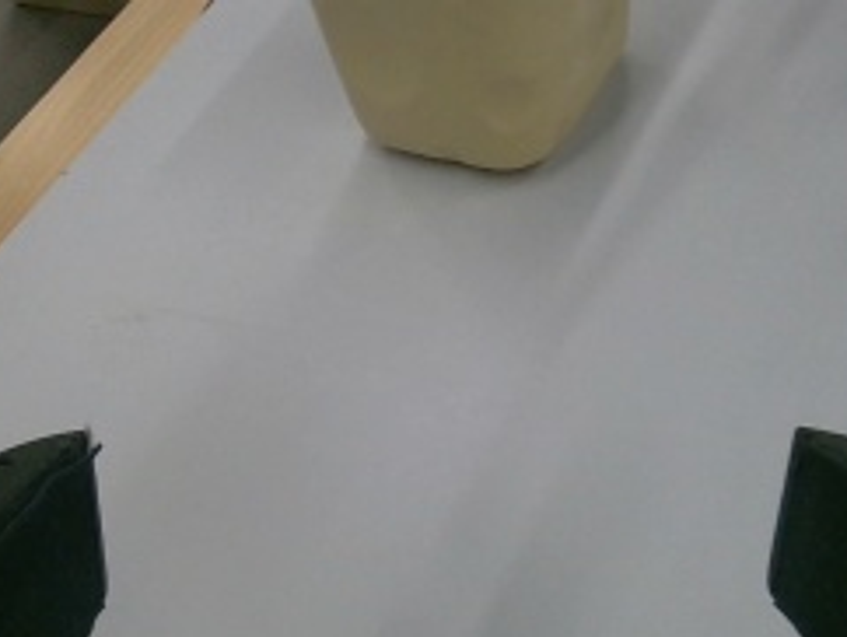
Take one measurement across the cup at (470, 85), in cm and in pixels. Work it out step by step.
Real size ~ 8.5 cm
Endpoints: (344, 85), (600, 85)
Size in the image = 600 - 344 = 256 px
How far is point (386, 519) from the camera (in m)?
0.21
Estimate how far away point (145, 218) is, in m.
0.31
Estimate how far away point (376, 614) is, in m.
0.20
